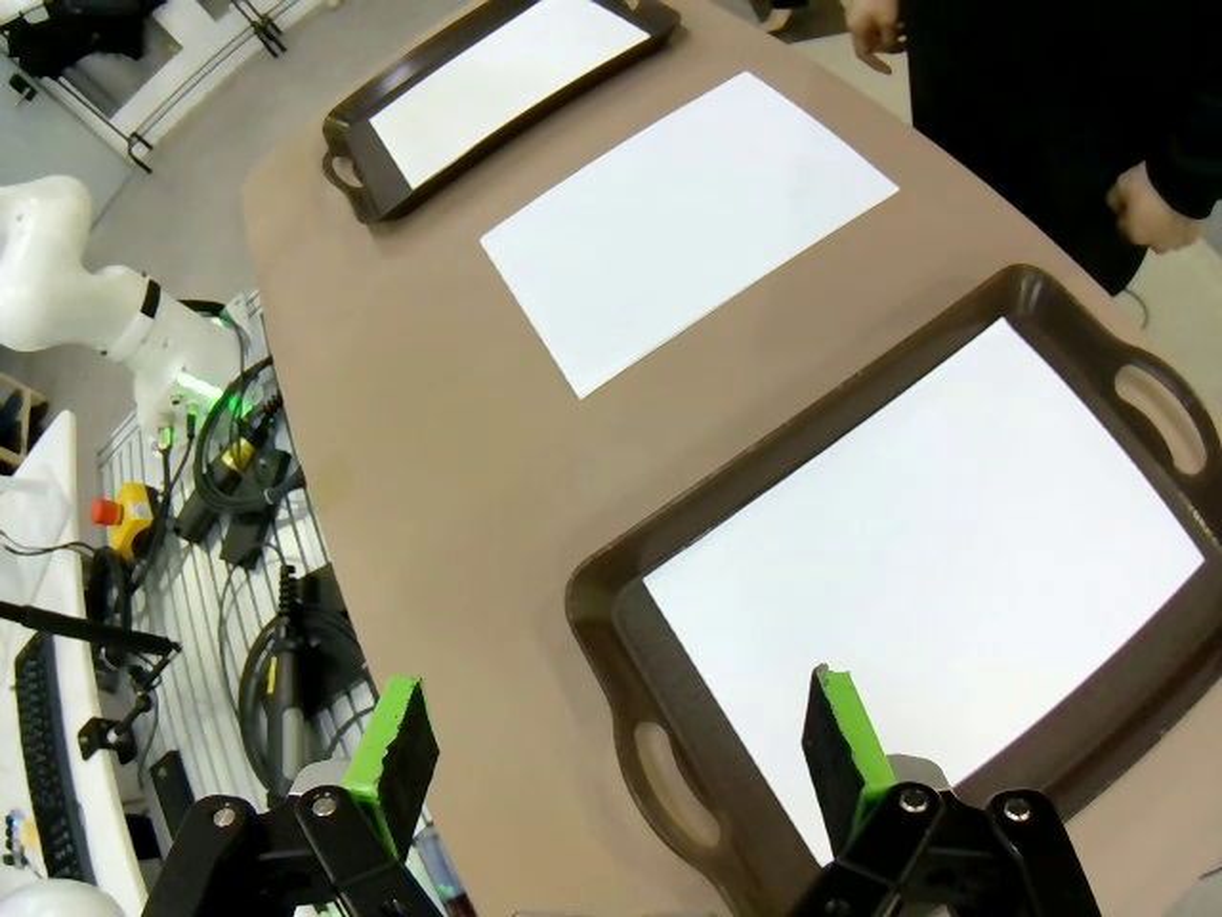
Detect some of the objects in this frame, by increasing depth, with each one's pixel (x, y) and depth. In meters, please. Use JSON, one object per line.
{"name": "brown serving tray", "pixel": [758, 860], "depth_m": 0.350}
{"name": "white paper sheet", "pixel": [976, 549], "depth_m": 0.369}
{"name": "white paper sheet", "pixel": [676, 220], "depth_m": 0.531}
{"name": "white paper sheet", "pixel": [552, 42], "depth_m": 0.677}
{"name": "brown serving tray", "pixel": [356, 161], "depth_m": 0.715}

